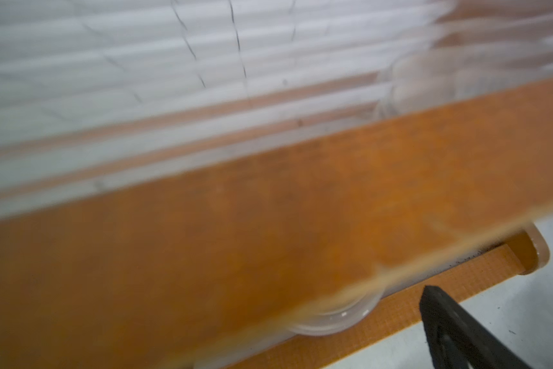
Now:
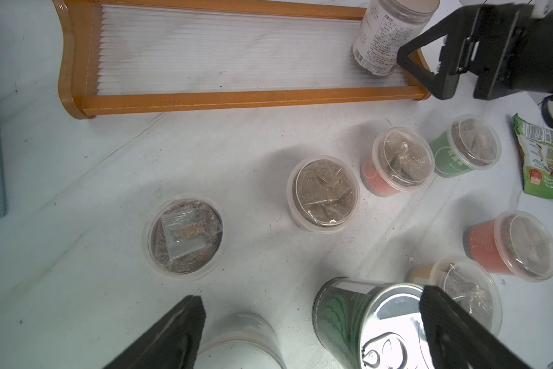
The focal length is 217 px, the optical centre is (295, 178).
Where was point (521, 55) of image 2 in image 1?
moved
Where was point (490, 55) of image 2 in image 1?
moved
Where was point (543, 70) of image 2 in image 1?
moved
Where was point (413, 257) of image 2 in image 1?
out of view
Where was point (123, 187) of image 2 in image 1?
out of view
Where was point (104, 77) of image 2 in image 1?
out of view
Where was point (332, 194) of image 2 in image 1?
out of view
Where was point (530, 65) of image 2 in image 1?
moved
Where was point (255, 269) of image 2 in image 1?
out of view
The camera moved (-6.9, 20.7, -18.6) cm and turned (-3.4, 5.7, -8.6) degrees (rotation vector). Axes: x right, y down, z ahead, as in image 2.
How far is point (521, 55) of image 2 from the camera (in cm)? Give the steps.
Match in image 1: it moved, so can't triangulate
Depth by eye ≈ 16.8 cm
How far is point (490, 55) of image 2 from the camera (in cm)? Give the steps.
Match in image 1: it moved, so can't triangulate
Depth by eye ≈ 17.3 cm
